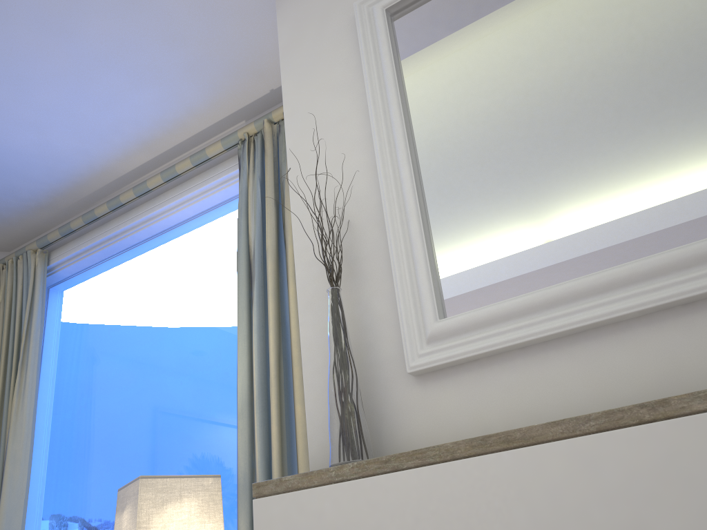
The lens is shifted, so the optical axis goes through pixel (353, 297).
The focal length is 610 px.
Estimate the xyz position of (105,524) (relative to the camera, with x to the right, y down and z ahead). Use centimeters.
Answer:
(-85, 78, 211)

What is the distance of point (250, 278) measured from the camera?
1891 millimetres

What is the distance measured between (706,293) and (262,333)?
1.18 metres

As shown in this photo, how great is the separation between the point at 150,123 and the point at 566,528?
1943 millimetres

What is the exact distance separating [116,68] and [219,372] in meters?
1.03

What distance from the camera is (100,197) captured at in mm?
2564

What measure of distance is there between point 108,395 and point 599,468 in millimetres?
1945

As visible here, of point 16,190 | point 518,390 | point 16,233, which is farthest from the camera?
point 16,233

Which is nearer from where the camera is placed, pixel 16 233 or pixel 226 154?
pixel 226 154

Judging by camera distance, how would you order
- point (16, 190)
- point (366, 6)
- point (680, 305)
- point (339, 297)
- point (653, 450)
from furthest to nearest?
point (16, 190)
point (366, 6)
point (339, 297)
point (680, 305)
point (653, 450)

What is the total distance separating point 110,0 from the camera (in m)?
1.72

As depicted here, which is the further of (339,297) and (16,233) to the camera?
(16,233)

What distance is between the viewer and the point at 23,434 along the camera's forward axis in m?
2.32

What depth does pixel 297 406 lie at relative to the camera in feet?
5.25

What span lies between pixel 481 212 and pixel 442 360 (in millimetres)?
291

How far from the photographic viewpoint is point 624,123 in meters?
1.05

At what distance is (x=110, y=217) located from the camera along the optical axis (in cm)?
252

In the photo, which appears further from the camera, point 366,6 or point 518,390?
point 366,6

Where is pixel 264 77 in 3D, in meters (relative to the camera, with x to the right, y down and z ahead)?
(-0.30, -0.74, 2.05)

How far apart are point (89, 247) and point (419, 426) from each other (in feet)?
6.34

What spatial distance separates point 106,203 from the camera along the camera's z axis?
241cm

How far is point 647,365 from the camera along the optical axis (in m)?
0.93

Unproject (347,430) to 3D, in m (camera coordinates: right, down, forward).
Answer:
(-0.01, 0.23, 1.07)
